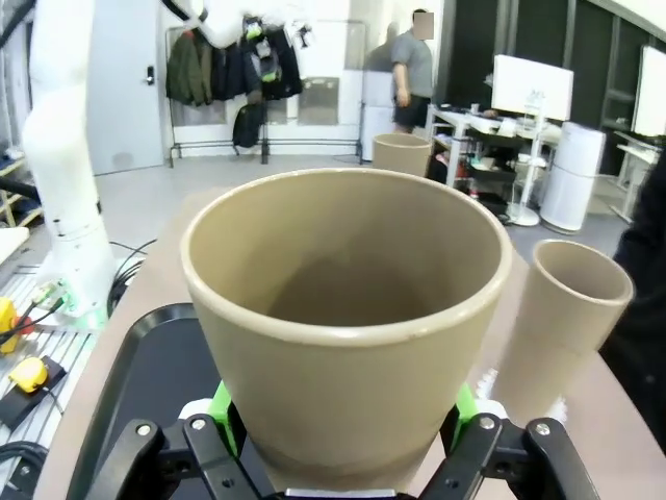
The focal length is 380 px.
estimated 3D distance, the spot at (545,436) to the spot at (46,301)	75 cm.
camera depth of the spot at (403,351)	6 cm.
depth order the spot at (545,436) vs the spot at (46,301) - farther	The spot at (46,301).
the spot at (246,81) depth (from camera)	325 cm.
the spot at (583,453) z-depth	26 cm.
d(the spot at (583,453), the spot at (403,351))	34 cm.
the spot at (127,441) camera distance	8 cm.
